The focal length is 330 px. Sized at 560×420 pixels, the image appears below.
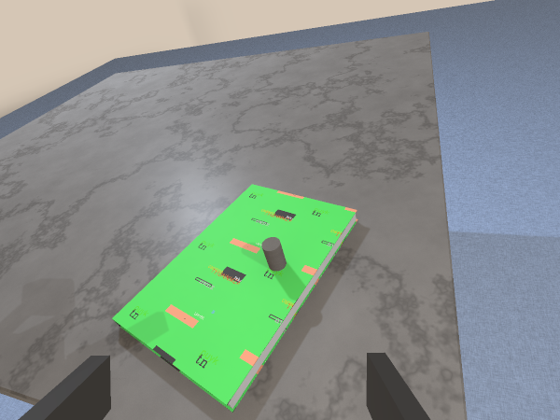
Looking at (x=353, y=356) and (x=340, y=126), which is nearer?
(x=353, y=356)

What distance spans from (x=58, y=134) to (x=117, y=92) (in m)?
0.275

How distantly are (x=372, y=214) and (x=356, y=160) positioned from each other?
0.410 feet

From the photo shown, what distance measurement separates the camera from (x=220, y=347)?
290mm

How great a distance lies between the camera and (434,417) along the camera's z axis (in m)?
0.231

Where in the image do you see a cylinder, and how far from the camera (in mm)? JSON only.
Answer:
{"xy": [273, 254], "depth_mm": 325}

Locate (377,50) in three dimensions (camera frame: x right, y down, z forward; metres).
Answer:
(0.258, -0.420, 0.857)

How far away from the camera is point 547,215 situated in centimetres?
122.7

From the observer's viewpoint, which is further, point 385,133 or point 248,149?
point 248,149

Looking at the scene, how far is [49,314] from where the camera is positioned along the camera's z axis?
0.387 metres

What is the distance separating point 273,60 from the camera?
0.989 m

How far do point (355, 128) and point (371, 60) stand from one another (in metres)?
0.351

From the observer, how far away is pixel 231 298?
1.077 ft

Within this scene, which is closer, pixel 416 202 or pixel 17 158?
pixel 416 202

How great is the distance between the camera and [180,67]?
1152mm

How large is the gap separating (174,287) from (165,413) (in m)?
0.118

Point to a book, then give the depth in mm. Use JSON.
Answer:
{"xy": [236, 290], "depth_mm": 334}

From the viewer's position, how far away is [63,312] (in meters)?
0.384

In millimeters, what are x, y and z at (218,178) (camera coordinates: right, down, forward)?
(-99, -51, 536)
